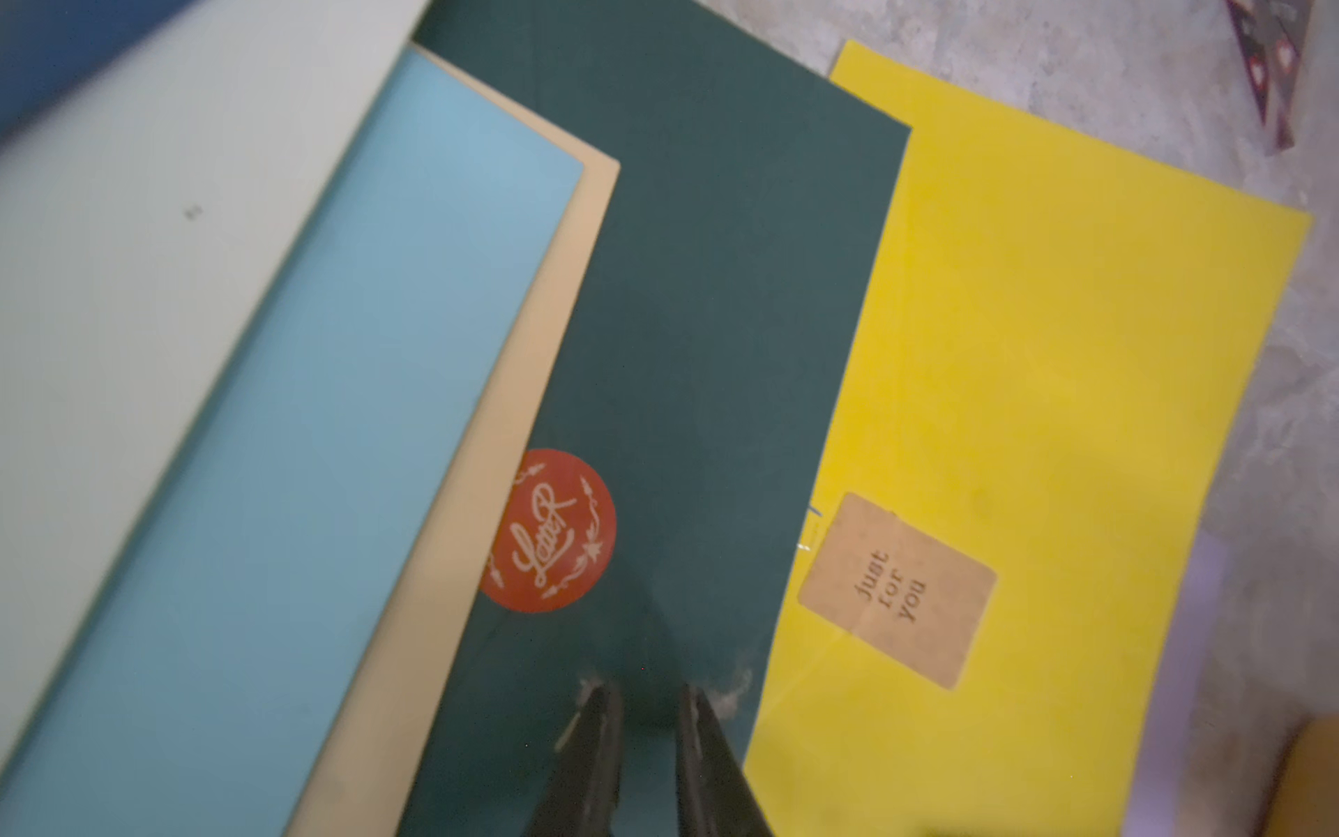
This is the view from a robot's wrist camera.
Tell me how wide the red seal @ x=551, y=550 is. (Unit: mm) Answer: Probably around 23mm.
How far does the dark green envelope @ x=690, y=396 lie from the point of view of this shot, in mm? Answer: Maybe 103mm.
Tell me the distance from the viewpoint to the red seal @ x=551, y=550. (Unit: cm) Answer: Maybe 9.4cm.
